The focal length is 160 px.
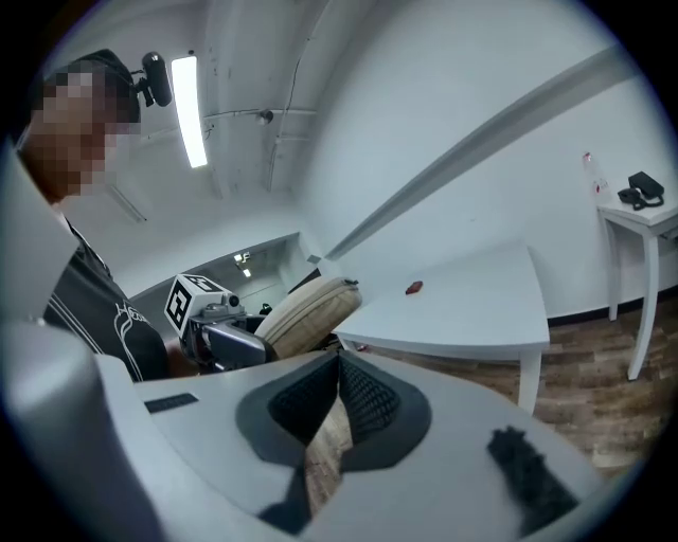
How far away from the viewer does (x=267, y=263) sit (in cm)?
546.4

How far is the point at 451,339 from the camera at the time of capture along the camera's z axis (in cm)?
36.1

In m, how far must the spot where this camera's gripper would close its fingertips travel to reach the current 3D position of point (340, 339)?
0.963

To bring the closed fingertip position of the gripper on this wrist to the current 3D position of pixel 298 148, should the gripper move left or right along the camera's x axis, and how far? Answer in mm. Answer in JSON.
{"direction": "left", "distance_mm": 630}

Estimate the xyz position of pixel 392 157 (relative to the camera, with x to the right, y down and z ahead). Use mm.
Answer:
(428, -928, 1123)

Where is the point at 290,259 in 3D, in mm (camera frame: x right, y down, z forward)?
(-1517, -308, 4766)

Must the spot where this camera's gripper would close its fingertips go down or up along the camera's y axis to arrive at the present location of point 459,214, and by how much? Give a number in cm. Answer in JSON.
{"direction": "up", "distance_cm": 47.5}

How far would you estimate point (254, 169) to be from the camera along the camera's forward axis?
222.9cm

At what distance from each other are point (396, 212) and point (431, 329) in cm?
129.7

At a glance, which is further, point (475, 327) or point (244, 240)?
point (244, 240)

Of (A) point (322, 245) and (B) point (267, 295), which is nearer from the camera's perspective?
(A) point (322, 245)

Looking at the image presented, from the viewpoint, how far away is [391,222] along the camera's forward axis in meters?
1.582

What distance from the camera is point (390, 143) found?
3.528ft

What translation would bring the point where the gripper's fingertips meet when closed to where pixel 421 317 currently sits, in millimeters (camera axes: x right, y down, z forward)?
(325, 133, 472)

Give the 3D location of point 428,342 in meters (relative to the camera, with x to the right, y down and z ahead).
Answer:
(0.254, 0.210, 0.405)

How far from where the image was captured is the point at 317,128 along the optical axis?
162.5 centimetres

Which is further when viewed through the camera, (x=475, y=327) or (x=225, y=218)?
(x=225, y=218)

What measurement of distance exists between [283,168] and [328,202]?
44.15 inches

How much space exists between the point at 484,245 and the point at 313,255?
7.925ft

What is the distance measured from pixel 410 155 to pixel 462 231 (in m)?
0.704

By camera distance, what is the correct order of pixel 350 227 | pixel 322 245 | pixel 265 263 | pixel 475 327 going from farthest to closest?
pixel 265 263
pixel 322 245
pixel 350 227
pixel 475 327

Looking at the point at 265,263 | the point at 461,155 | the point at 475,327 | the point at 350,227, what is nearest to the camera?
the point at 475,327

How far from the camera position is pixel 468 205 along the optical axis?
933 millimetres

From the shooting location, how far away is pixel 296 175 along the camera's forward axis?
2.479 m

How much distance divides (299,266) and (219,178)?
9.461ft

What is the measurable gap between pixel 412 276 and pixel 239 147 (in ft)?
8.958

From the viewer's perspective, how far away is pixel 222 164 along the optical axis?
1657mm
